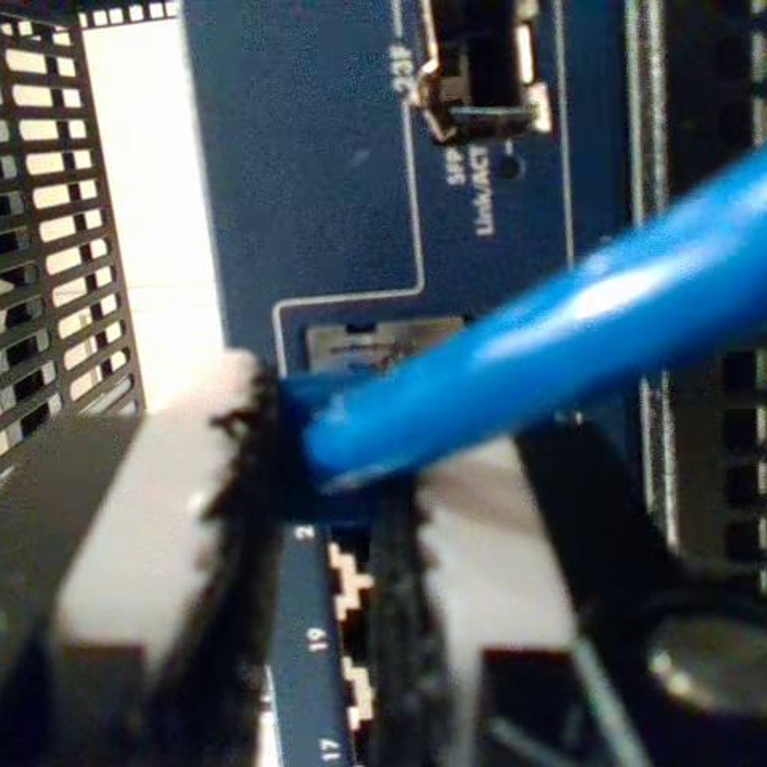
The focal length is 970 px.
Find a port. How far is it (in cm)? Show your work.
Position in the image: (480, 91)
Opposite edges: (418, 74), (536, 63)
Span in the image = √((536 − 418)² + (74 − 63)²) = 119 px
Actual span ≈ 1.2 cm
Distance from the camera = focal length × actual span ÷ span in the image = 970 × 1.2 ÷ 119 = 9.8 cm
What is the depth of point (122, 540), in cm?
7.2
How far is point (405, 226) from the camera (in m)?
0.106
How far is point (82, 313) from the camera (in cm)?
47.9
